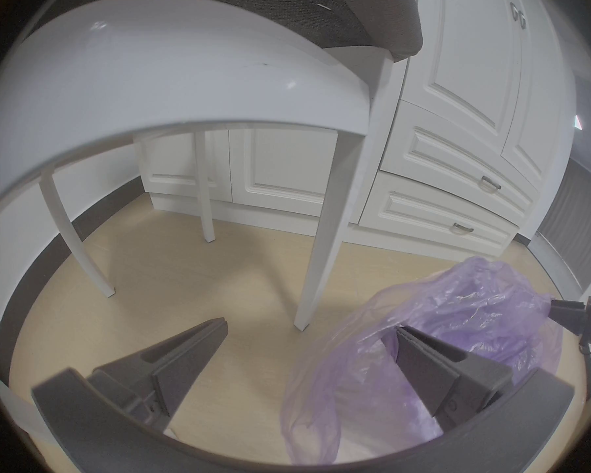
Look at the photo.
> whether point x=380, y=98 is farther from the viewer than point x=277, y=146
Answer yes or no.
No.
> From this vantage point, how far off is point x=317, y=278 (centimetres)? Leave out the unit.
21.7
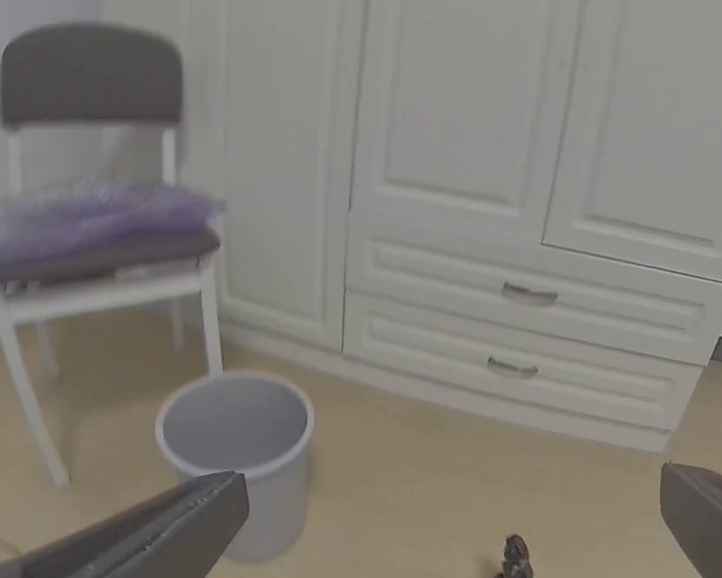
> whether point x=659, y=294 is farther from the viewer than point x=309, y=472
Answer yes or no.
No.
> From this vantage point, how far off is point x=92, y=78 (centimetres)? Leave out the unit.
81.7
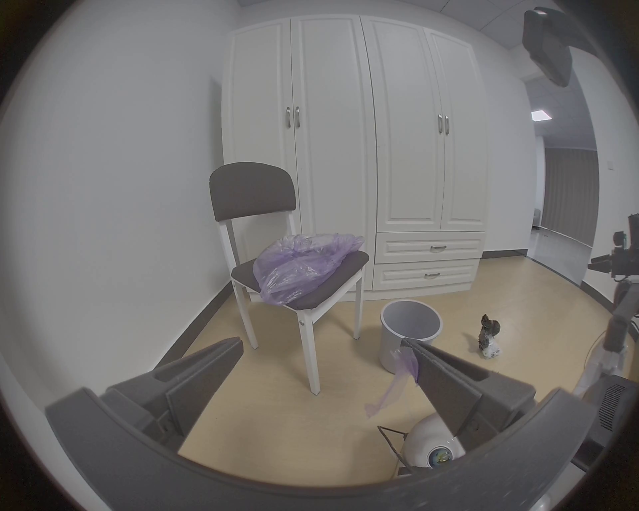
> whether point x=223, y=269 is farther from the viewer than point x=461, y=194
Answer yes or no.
Yes.
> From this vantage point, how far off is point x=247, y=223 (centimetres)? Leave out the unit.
90.2
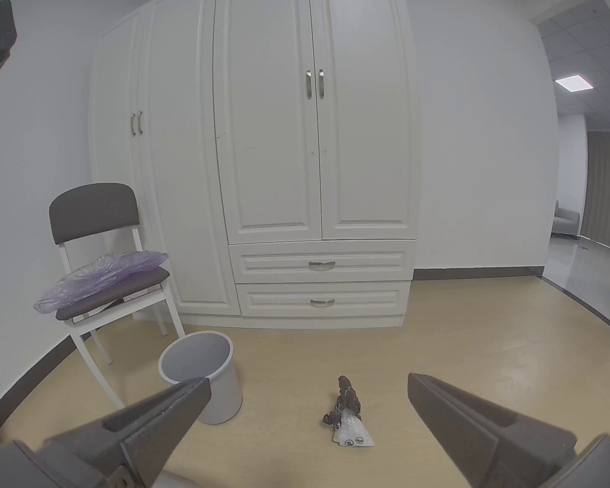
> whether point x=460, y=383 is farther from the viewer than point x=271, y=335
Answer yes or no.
No.
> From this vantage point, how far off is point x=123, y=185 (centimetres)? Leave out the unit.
76.0
